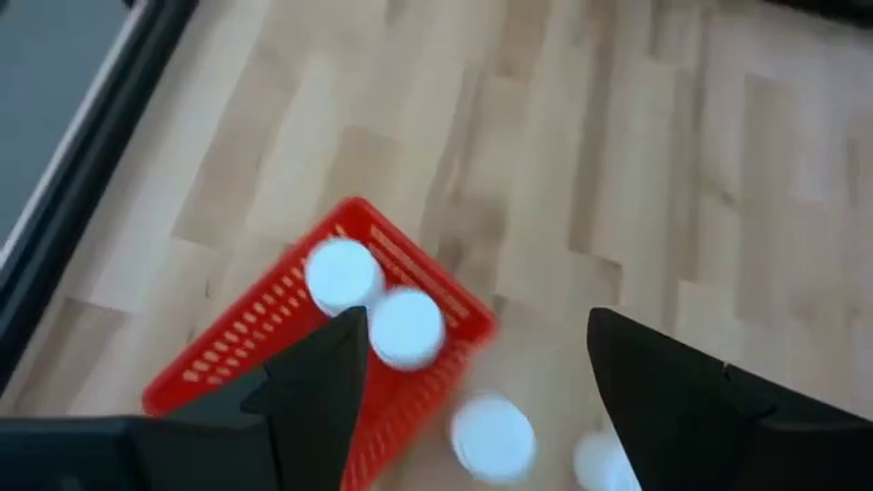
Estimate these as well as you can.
### To get the white cap near column 493, row 430 over to the red basket near column 274, row 315, would it have to go right or left in the image?
left

### On screen, relative to the red basket near column 274, row 315, is the white cap near column 493, row 430 up or down?
down

